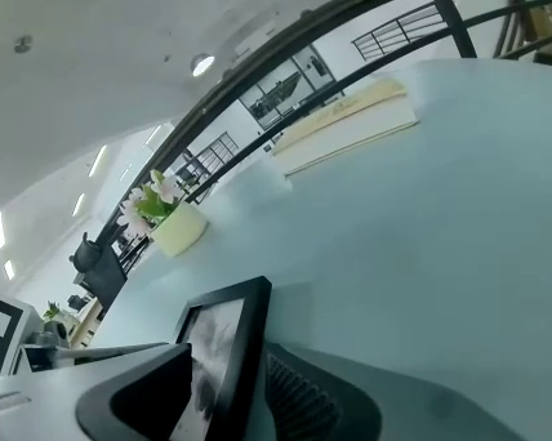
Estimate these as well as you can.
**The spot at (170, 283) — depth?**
Around 11.8 inches.

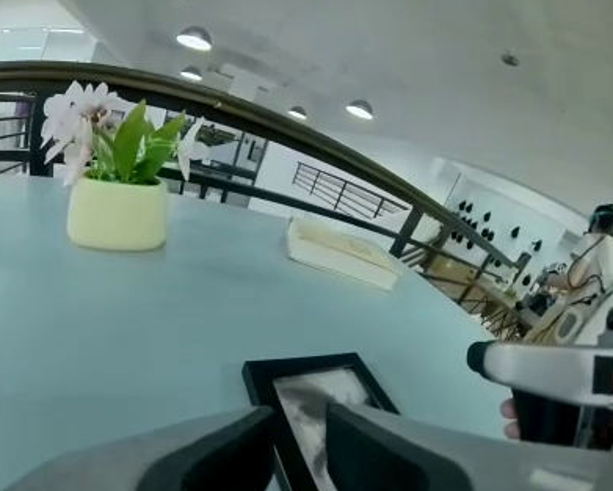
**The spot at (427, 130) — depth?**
Around 162.6 inches.

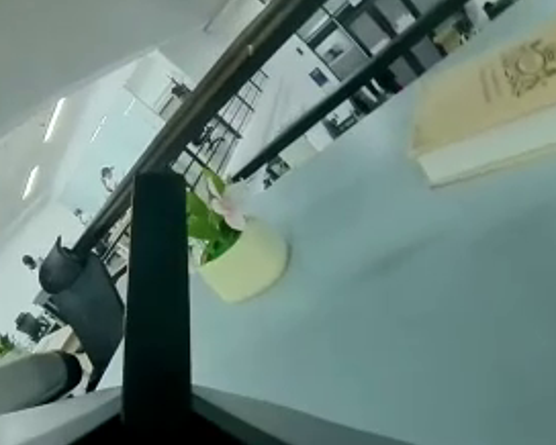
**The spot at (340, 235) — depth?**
Around 15.6 inches.

